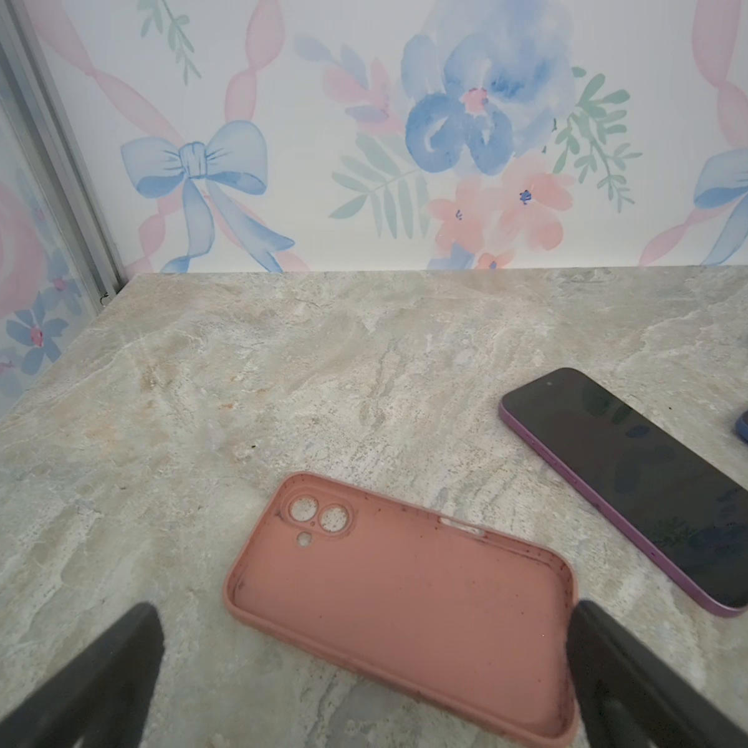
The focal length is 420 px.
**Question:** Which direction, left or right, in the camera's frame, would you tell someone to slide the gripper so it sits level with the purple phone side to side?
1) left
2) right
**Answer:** 2

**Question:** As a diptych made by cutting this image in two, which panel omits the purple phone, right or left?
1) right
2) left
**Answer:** 2

